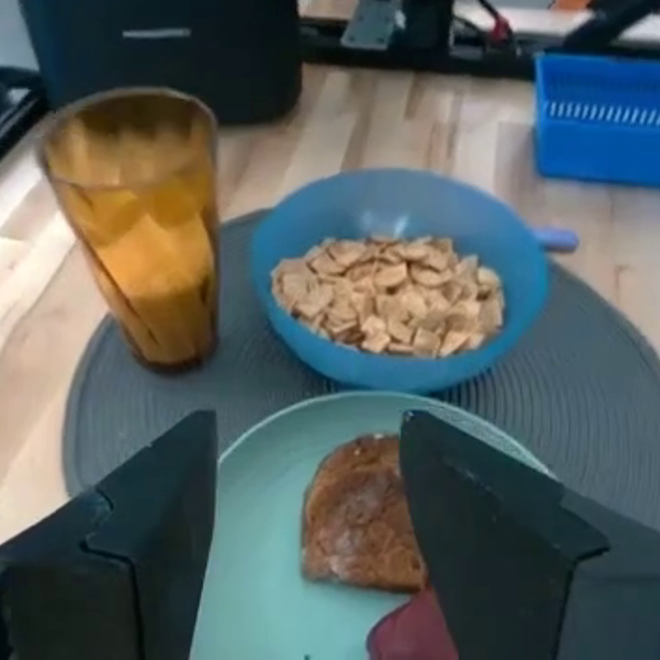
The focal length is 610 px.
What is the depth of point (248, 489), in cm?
32.1
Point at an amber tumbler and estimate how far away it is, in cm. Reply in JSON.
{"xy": [127, 148], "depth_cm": 33.6}
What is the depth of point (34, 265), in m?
0.470
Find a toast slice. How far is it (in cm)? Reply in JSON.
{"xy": [358, 547], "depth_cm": 29.3}
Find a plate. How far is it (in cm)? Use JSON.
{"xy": [276, 616], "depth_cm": 28.7}
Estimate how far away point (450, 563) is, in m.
0.084
